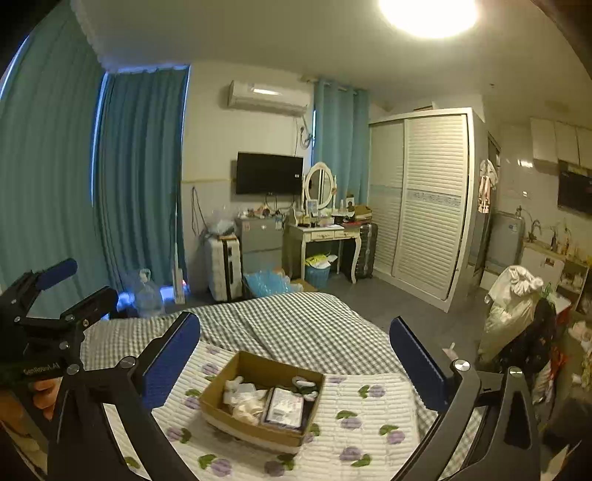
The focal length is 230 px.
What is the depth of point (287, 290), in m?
1.804
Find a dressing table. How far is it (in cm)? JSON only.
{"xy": [326, 233], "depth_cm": 232.8}
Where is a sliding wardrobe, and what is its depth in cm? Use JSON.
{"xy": [426, 207], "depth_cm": 211.9}
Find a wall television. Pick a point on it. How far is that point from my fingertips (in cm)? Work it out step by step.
Where the fingertips would meet: at (297, 311), depth ≈ 12.9 cm
Wall television: at (269, 173), depth ≈ 228.4 cm
Ahead = object depth − fingertip depth = 228.4 − 12.9 = 215.5 cm
Right of the fingertips ≈ -27.2 cm
Down from the fingertips ≈ -81.7 cm
Distance = √(ahead² + right² + down²) = √(215.5² + (-27.2)² + (-81.7)²) = 232.1 cm
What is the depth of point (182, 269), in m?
2.163
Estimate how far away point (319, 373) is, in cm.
46.8
